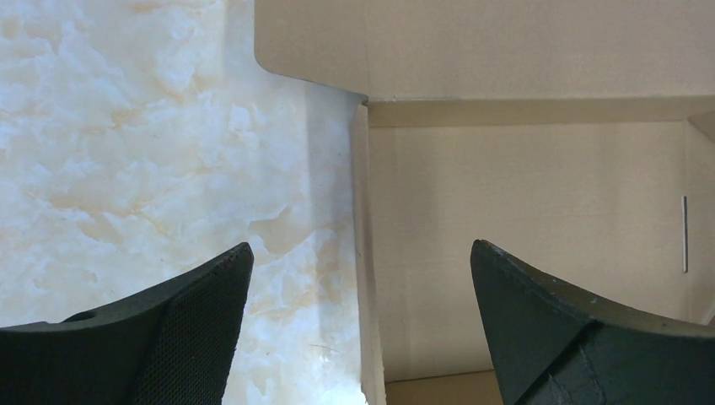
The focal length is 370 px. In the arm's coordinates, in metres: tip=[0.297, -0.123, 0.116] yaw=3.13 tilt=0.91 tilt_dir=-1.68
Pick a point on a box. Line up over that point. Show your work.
Box: at (534, 121)
Spot straight below the gripper: (343, 236)
Gap right in the picture ≈ 0.136 m
Gap up in the picture ≈ 0.082 m
Picture right, in the arm's axes = (cos(yaw), sin(yaw)) = (cos(3.13), sin(3.13)) = (-1.000, 0.012)
Picture up, in the arm's axes = (-sin(yaw), cos(yaw)) = (-0.012, -1.000)
Move = gap right · picture right + gap up · picture up = 0.136 · (-1.000, 0.012) + 0.082 · (-0.012, -1.000) = (-0.137, -0.080) m
Target = tip + move = (0.297, -0.123) + (-0.137, -0.080) = (0.160, -0.203) m
Distance to move = √((-0.137)² + (-0.080)²) = 0.159 m
Lined up already (within 0.02 m)? 0.159 ≥ 0.02, so no
